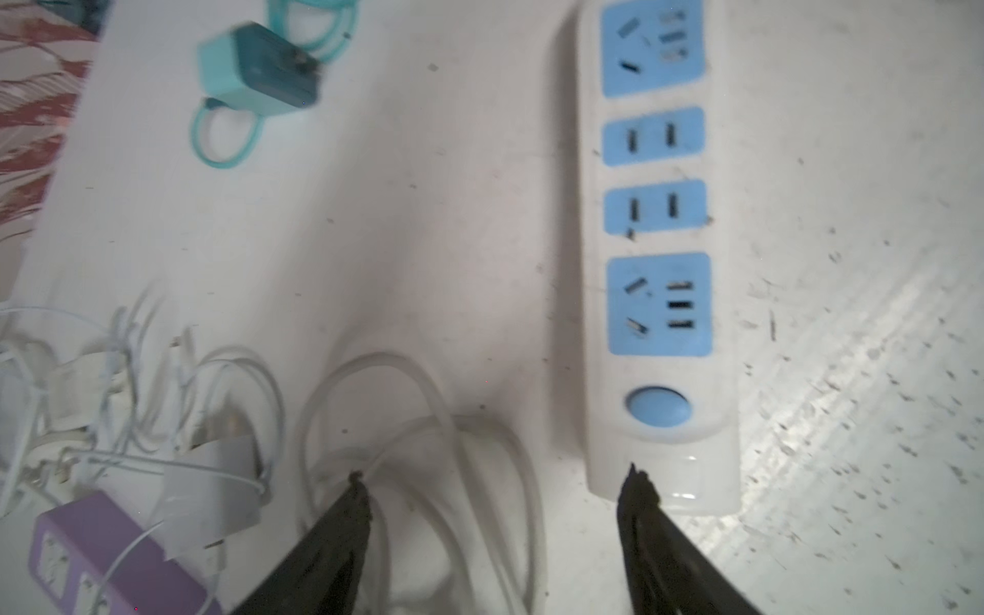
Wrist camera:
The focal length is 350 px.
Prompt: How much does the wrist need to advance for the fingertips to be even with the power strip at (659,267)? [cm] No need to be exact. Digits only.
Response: 5

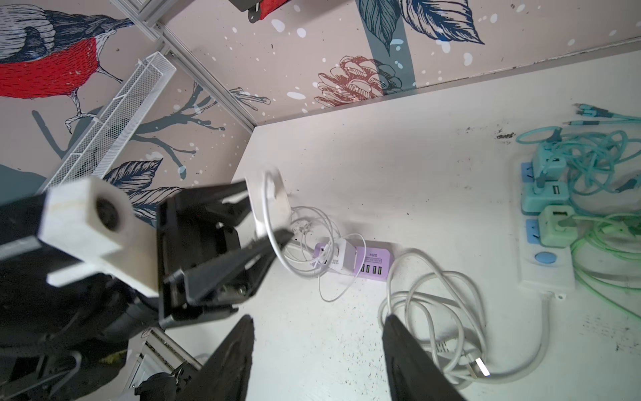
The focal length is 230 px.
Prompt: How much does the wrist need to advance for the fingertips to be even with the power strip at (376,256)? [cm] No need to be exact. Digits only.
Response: 26

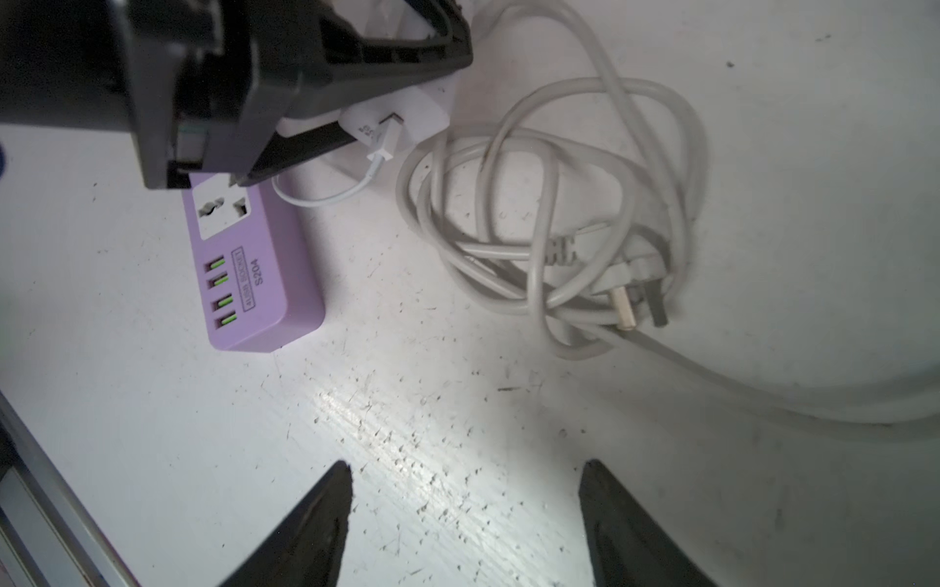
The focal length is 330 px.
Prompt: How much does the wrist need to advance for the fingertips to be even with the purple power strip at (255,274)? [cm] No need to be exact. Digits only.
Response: 10

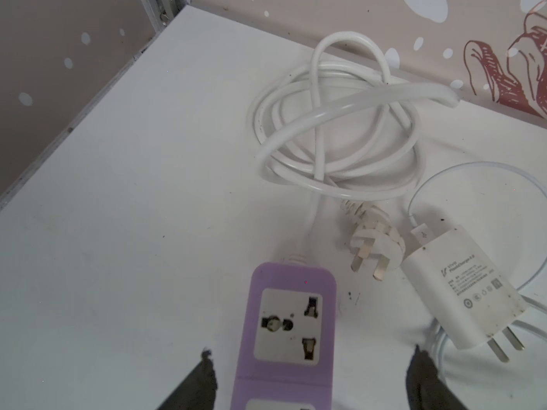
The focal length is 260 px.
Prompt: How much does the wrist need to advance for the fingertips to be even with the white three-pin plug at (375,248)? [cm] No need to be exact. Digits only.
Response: 8

